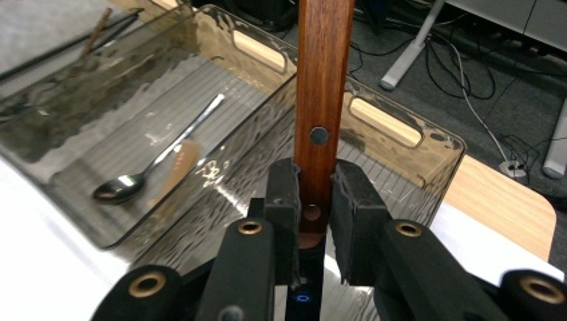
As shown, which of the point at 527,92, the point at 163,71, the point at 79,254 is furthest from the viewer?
the point at 527,92

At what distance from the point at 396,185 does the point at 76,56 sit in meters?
0.443

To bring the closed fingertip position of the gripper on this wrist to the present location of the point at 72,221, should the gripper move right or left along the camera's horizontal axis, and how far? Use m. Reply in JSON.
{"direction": "left", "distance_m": 0.162}

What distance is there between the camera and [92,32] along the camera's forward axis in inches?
16.09

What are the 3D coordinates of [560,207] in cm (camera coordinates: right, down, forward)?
(105.8, 18.0, 110.1)

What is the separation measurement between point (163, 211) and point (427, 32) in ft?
5.217

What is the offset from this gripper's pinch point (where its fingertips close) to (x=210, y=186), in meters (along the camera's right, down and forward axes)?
(-0.066, 0.014, 0.118)

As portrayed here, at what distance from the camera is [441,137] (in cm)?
27.7

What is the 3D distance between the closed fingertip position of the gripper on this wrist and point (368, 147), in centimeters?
24.4

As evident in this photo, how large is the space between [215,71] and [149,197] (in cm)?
19.2

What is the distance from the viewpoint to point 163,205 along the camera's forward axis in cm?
21.8

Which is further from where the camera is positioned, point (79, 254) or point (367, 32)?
point (367, 32)

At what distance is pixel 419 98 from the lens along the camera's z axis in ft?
4.429

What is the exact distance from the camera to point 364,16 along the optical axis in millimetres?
1609

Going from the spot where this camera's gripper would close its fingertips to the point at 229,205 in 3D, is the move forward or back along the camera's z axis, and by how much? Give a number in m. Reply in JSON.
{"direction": "forward", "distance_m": 0.171}

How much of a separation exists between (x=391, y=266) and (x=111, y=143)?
344 mm

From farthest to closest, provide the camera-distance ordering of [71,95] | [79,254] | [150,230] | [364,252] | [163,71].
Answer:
[163,71], [71,95], [79,254], [150,230], [364,252]

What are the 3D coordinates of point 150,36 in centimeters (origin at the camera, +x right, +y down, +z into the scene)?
(-15.3, -14.3, 33.3)

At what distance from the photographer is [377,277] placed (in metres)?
0.073

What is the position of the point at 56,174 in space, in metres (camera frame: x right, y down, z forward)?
(-0.238, 0.015, 0.304)

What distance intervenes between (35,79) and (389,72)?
132.9cm

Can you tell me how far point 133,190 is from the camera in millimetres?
288

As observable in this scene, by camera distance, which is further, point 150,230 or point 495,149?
point 495,149

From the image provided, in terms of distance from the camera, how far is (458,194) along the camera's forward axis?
1.106 feet

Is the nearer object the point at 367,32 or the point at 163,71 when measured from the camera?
the point at 163,71

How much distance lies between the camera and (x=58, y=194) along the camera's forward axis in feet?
0.958

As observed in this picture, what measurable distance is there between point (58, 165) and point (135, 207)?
10.5cm
